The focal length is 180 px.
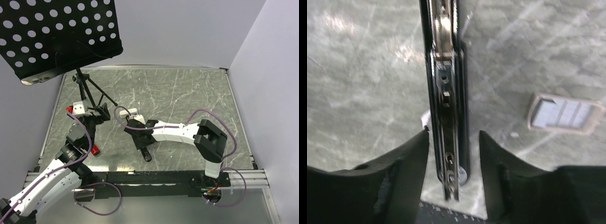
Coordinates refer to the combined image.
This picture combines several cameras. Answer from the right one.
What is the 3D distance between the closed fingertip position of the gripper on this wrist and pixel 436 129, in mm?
18

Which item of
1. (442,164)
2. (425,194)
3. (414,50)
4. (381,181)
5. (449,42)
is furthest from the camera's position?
(425,194)

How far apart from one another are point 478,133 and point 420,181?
8.0 cm

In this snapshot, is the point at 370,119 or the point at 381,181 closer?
the point at 381,181

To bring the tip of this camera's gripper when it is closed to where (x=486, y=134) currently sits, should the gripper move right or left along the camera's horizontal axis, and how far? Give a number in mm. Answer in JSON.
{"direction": "right", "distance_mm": 24}

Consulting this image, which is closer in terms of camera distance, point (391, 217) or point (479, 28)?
point (391, 217)

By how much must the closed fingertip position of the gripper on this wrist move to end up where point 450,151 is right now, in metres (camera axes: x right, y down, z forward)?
(-0.003, 0.017, 0.013)

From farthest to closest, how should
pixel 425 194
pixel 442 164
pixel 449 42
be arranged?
pixel 425 194 > pixel 442 164 > pixel 449 42

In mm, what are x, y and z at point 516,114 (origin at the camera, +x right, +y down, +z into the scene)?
(52, 4, 171)

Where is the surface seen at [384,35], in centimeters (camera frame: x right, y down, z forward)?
(-5.8, -5.8, 14.1)

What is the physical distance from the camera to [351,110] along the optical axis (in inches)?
6.75

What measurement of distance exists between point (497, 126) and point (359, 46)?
13.8cm

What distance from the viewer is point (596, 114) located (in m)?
0.168

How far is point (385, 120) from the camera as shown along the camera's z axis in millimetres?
176

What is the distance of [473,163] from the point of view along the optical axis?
200mm

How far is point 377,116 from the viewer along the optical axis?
17.5cm

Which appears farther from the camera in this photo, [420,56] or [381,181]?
[420,56]

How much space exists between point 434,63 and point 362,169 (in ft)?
0.272

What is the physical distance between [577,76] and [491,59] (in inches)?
2.96

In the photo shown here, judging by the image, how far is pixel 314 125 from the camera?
0.592 ft

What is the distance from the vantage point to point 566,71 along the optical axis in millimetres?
151

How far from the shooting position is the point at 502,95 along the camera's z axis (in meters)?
0.162

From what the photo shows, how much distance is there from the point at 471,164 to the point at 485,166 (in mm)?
97

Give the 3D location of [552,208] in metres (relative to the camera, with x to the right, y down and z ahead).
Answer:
(0.019, 0.020, 0.037)

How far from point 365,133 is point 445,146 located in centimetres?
8.7

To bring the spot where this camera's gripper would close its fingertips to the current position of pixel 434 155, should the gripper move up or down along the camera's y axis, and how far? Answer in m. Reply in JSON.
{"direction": "down", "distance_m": 0.029}

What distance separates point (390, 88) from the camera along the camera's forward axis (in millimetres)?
161
